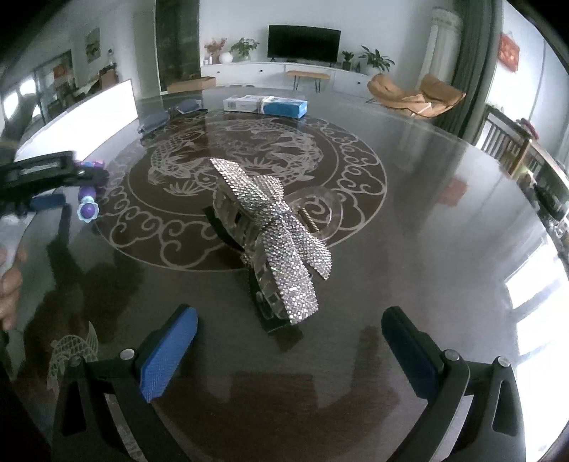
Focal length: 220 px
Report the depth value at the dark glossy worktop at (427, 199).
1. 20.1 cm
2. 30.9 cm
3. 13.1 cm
1

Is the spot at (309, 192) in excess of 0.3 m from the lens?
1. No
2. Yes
1

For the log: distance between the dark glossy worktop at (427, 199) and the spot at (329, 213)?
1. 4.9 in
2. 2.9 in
1

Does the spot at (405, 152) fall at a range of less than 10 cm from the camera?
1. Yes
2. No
2

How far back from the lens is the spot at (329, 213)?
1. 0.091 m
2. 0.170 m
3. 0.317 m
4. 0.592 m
2

